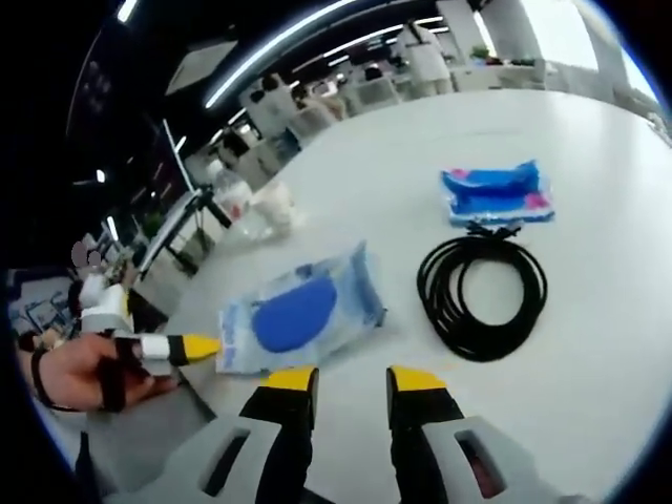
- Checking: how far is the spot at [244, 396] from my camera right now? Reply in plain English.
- Along the camera's viewing axis, the spot at [244, 396] is 0.187m out.
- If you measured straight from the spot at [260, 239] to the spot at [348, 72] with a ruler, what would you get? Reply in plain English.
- Between the spot at [260, 239] and the spot at [348, 72], the distance is 3.471m.
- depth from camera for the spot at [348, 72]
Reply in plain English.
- The depth at the spot at [348, 72] is 2.448m.
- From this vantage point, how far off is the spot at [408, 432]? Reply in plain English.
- The spot at [408, 432] lies at roughly 0.056m from the camera.
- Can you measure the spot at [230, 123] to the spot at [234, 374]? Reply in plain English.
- The 3D distance between the spot at [230, 123] and the spot at [234, 374] comes to 4.844m.
